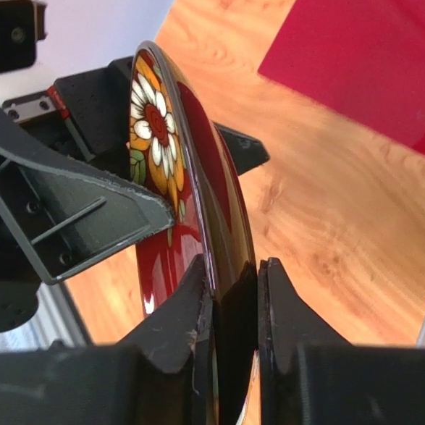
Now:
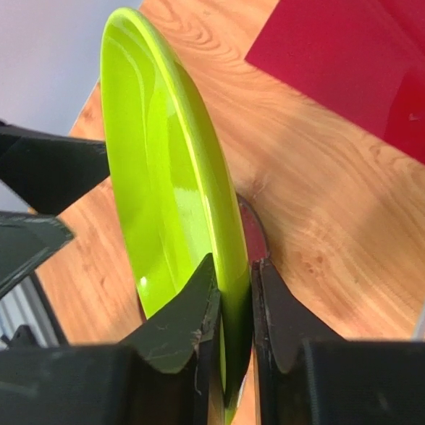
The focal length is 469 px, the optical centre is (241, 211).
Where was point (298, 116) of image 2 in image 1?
[310, 122]
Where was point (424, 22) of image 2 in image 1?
out of view
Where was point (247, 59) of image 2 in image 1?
[260, 72]
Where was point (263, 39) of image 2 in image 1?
[273, 51]
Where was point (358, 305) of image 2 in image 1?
[375, 302]
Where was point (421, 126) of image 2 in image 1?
out of view
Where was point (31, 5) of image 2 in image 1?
[58, 36]
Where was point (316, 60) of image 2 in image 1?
[325, 67]
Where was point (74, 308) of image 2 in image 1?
[104, 321]
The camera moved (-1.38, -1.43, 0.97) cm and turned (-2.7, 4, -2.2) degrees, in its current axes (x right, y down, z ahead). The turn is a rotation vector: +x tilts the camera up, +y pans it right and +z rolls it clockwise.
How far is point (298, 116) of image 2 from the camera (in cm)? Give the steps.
In image 1: (310, 122)
Lens distortion: small
Without the rotation = (310, 122) rotated by (2.7, -4, 2.2) degrees = (281, 102)
Parallax in x = 281 - 298 = -17 px
Pixels from centre = 281 - 241 = 40 px
Depth = (focal length * move right - pixels from centre * move ahead) / parallax = (469 * (-1.38) - 40 * 0.97) / (-17) = (-647.22 - 38.8) / (-17) = -686.02 / (-17) = 40.4 cm
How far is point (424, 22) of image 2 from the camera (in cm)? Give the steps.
In image 1: out of view, so can't triangulate
Estimated depth ~ 34.4 cm
